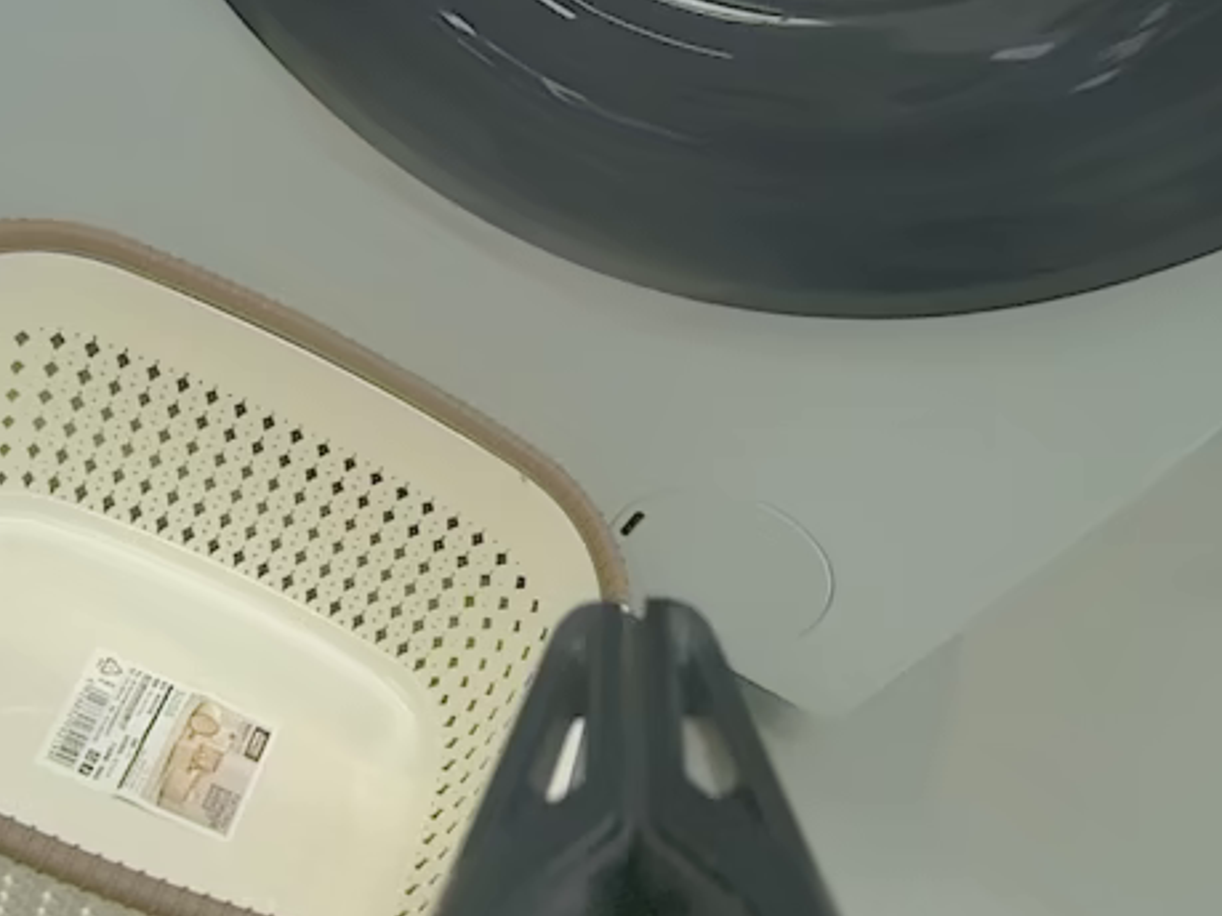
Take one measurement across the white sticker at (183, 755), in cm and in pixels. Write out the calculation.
Actual size ≈ 8.0 cm
Endpoints: (67, 706), (251, 785)
Apparent size = sqrt((251 - 67)^2 + (785 - 706)^2) = 200 px
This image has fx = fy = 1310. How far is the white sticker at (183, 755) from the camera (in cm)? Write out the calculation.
Depth = focal length * actual size / apparent size = 1310 * 8.0 / 200 = 52.4 cm
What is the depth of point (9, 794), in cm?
48.9
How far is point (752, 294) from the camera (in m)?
0.460
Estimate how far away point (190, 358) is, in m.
0.528
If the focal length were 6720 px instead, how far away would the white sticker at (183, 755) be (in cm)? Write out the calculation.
Depth = focal length * actual size / apparent size = 6720 * 8.0 / 200 = 268.8 cm
